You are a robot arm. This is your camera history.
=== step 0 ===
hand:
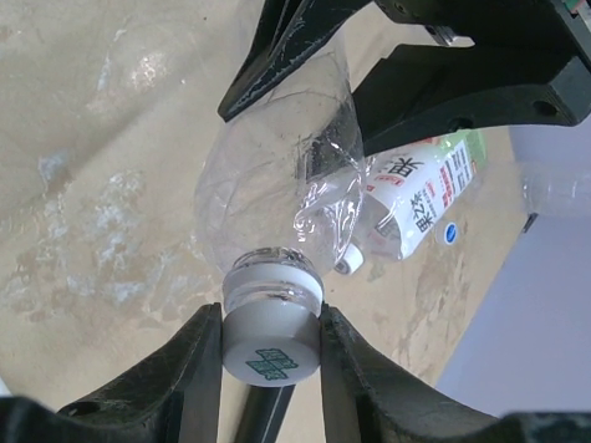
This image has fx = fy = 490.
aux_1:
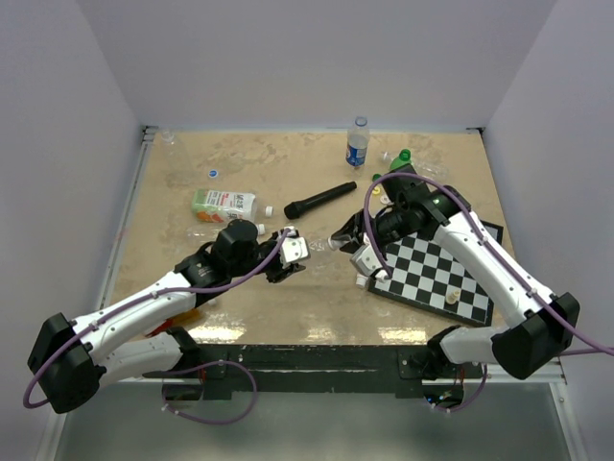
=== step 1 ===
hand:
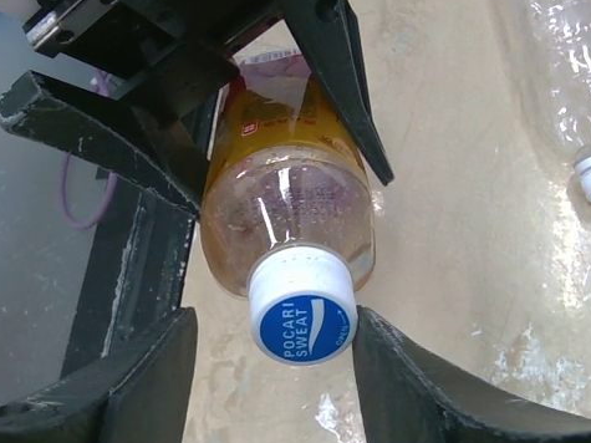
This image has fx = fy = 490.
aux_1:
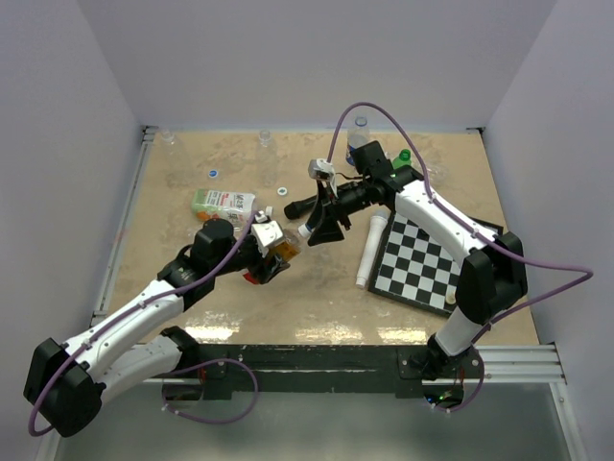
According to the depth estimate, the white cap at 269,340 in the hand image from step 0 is 12.7 cm from the camera.
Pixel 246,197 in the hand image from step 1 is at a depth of 15.5 cm.
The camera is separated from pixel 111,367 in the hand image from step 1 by 9.3 cm.
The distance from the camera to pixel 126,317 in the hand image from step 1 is 42.2 cm.
